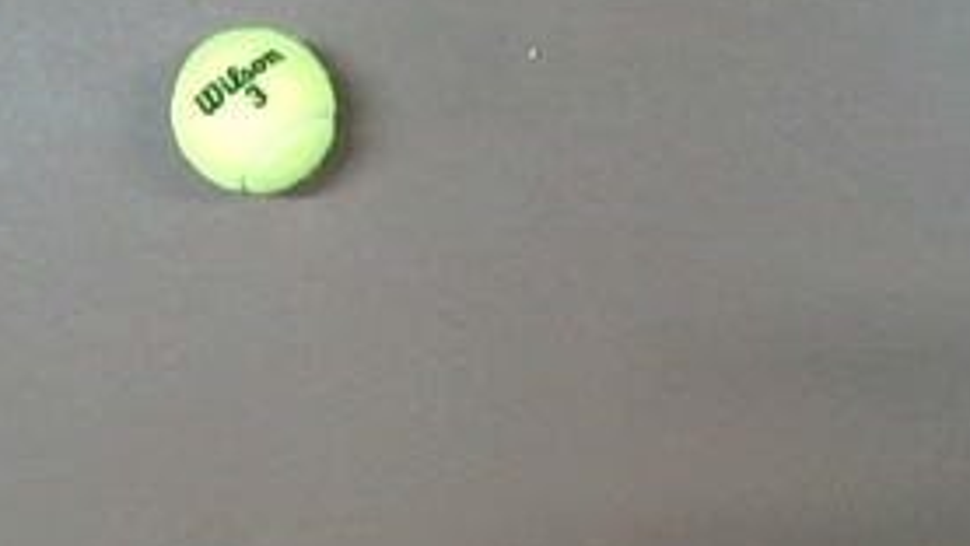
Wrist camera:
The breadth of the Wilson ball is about 2.7 inches.
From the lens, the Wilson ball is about 21.8 inches away.
